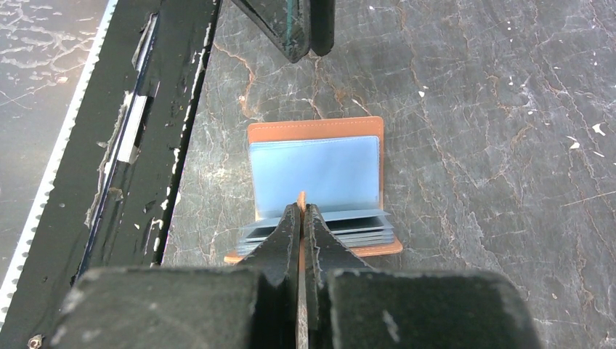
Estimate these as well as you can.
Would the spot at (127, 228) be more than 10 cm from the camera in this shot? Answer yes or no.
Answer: yes
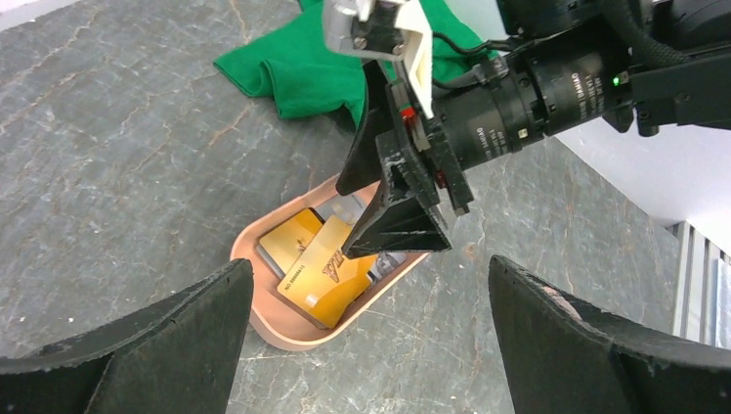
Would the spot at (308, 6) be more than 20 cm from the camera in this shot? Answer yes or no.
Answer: yes
